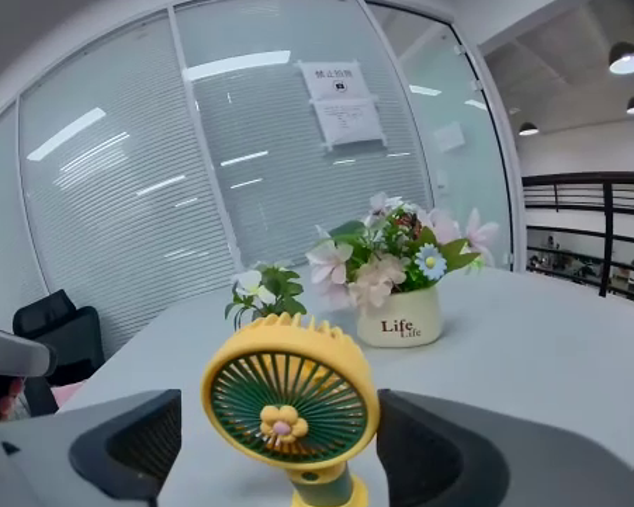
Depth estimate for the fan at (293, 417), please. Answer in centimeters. Approx. 6 cm
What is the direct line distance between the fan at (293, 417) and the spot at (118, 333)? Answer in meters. Approx. 1.21 m
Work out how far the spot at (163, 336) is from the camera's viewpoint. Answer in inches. Approx. 18 in
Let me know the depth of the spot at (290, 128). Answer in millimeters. Approx. 918 mm
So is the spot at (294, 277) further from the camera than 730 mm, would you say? No
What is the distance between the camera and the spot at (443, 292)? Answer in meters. Approx. 0.39 m
